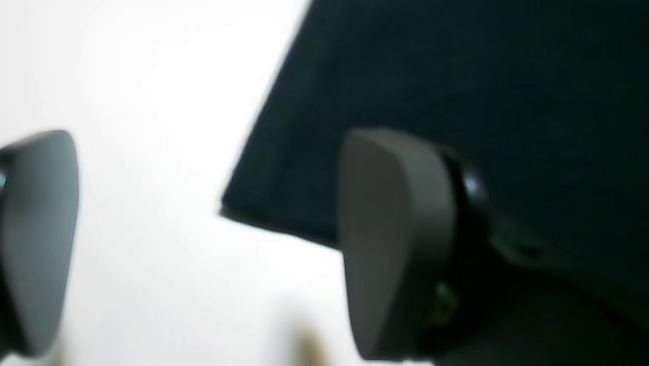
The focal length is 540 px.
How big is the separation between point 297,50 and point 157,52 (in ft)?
0.162

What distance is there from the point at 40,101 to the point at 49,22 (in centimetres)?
3.5

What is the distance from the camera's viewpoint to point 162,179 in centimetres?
16.2

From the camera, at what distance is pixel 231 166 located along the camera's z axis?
0.167 meters

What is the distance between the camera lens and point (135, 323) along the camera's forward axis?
14.2 centimetres

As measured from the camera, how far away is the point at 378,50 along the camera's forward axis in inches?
7.89

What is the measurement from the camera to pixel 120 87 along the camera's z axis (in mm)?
175

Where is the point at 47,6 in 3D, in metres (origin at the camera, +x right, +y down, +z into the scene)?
(-0.104, -0.067, 0.188)

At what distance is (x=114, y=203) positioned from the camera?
0.157 metres

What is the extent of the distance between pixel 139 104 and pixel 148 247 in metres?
0.051

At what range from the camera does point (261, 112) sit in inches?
7.01

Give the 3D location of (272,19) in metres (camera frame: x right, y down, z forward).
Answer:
(-0.019, -0.058, 0.194)

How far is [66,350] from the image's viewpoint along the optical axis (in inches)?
5.40

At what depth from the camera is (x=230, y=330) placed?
0.473ft

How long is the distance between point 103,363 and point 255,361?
41mm

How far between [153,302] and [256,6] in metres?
0.112

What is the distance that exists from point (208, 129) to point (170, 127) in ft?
0.041

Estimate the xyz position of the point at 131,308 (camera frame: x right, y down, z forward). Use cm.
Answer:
(-5.4, 3.6, 14.4)
